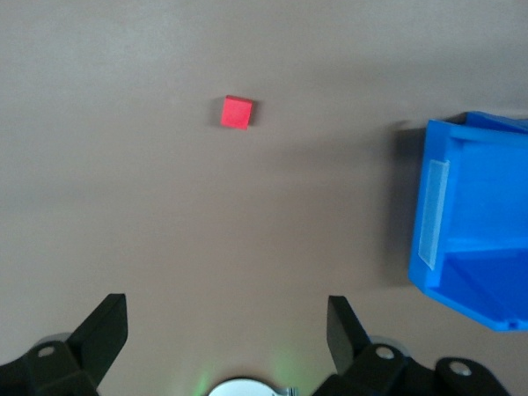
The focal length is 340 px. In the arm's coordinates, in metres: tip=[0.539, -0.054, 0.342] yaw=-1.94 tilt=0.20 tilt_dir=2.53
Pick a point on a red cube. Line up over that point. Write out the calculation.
Red cube: at (236, 111)
Going straight down, the gripper lands at: (252, 167)
Error right in the picture ≈ -0.019 m
Error up in the picture ≈ 0.079 m
Picture right, in the arm's axes = (cos(yaw), sin(yaw)) = (cos(-1.94), sin(-1.94)) = (-0.361, -0.933)
Picture up, in the arm's axes = (-sin(yaw), cos(yaw)) = (0.933, -0.361)
Move = error right · picture right + error up · picture up = -0.019 · (-0.361, -0.933) + 0.079 · (0.933, -0.361) = (0.081, -0.011) m
Goal = tip + move = (0.539, -0.054) + (0.081, -0.011) = (0.620, -0.065) m
Length of the move = √(0.081² + (-0.011)²) = 0.082 m
Already lined up (within 0.02 m)? 0.082 ≥ 0.02, so no
